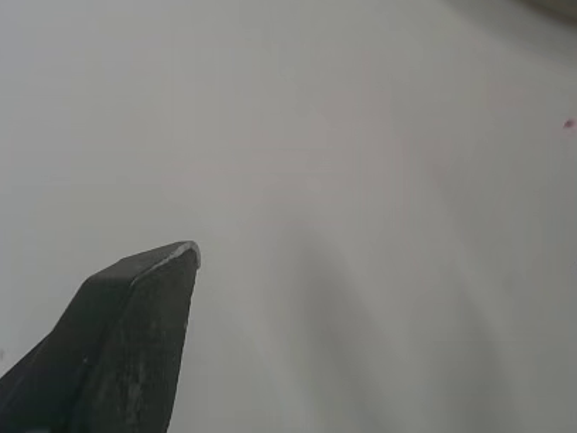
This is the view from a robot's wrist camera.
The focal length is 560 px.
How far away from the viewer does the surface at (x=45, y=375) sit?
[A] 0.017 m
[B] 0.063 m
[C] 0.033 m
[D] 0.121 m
B
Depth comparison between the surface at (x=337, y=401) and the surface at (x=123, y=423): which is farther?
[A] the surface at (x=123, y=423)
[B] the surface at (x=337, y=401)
B
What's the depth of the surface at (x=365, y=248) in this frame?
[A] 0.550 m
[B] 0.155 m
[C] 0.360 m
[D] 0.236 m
B
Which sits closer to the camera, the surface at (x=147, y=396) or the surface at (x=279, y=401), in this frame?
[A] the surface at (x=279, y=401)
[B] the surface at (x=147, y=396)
B
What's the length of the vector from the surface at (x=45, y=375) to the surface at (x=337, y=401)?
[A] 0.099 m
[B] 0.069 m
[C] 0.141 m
A
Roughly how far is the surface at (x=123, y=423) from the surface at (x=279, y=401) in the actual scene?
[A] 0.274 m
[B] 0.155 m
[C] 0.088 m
C
